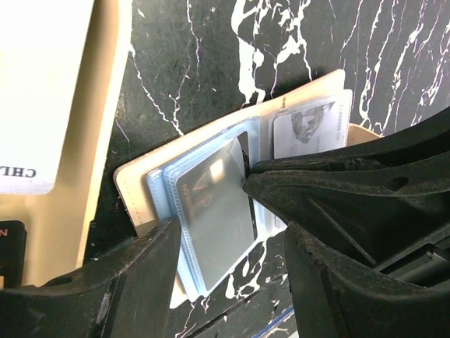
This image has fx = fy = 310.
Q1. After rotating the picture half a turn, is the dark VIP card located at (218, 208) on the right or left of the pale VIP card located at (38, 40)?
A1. left

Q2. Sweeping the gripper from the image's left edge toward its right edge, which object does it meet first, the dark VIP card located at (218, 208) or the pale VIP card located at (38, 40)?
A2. the pale VIP card

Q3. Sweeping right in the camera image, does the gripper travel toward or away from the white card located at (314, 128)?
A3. toward

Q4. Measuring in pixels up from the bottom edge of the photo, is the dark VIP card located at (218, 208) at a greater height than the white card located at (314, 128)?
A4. no

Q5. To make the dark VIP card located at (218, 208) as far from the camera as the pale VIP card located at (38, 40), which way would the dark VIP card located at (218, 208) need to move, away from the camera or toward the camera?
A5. toward the camera

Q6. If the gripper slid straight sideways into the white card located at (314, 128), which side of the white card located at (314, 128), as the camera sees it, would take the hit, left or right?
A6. left

